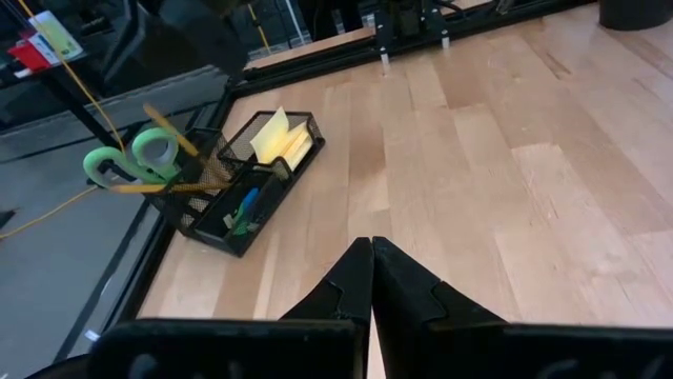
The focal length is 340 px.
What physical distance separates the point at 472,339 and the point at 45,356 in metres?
2.052

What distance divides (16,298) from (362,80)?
2263 mm

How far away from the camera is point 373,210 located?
379 millimetres

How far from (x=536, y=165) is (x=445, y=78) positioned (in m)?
0.223

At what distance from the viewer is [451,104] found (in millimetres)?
468

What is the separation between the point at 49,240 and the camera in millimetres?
2087

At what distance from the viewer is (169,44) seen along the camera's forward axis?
0.931ft

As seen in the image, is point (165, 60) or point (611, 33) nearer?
point (165, 60)

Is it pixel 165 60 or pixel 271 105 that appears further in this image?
pixel 271 105

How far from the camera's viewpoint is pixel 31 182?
275.6cm

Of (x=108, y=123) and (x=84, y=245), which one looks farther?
(x=108, y=123)

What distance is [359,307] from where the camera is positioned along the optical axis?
0.061 m

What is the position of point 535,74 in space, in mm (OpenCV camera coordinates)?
(266, -161, 458)

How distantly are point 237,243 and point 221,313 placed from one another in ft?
0.248

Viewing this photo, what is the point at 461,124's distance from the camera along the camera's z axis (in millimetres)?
433

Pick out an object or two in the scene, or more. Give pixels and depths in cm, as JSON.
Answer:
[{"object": "small blue eraser", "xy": [248, 200], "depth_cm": 38.7}]

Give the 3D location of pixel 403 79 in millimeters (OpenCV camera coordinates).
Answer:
(103, -183, 550)

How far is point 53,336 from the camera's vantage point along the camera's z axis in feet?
5.047
